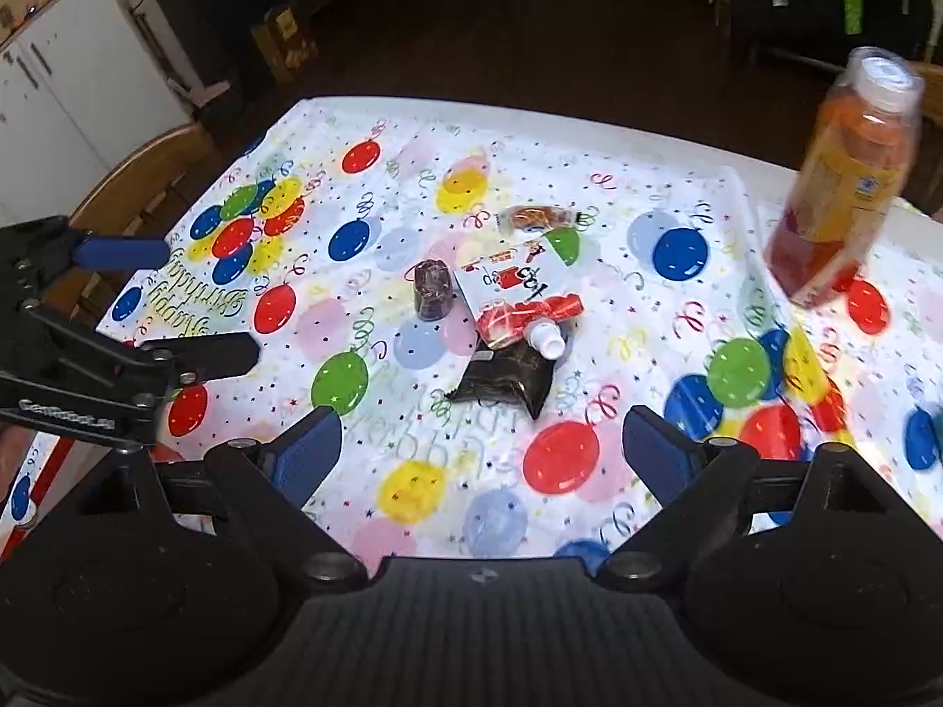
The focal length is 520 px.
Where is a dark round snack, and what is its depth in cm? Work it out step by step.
Pixel: (432, 287)
Edge pixels: (433, 259), (435, 320)
Size in pixels = √((435 − 433)² + (320 − 259)²) = 61 px
Physical size ≈ 4.4 cm
Distance from the camera = focal length × physical size / size in pixels = 520 × 4.4 / 61 = 37.5 cm
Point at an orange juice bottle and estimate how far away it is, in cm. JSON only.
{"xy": [841, 190], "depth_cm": 23.8}
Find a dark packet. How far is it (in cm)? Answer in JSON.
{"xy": [509, 374], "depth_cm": 30.9}
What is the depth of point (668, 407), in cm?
30.6
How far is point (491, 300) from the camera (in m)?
0.334
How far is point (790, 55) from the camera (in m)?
1.407
